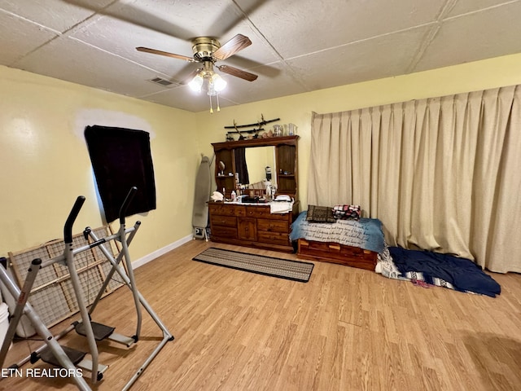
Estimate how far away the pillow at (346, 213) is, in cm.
293.6
